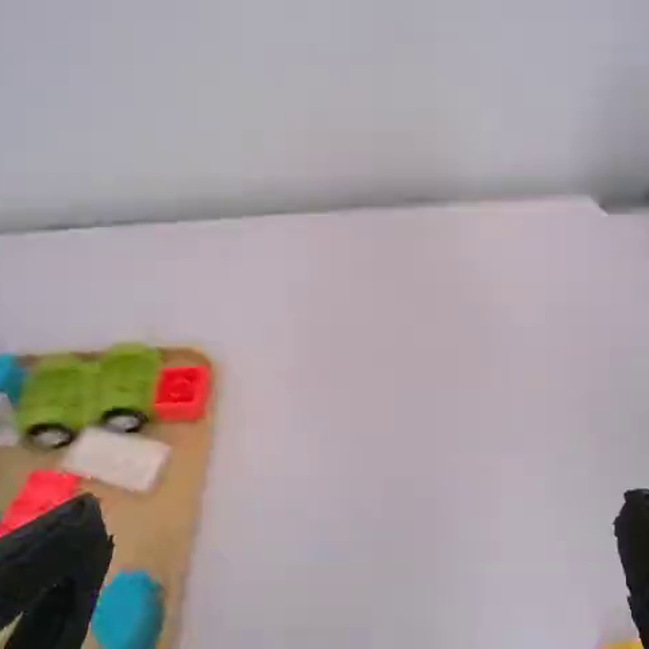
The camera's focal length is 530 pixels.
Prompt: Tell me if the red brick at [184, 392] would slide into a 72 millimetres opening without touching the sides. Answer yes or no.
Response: yes

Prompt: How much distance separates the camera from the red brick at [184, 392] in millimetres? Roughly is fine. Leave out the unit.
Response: 360

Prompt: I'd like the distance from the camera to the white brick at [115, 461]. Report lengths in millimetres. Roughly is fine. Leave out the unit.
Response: 339

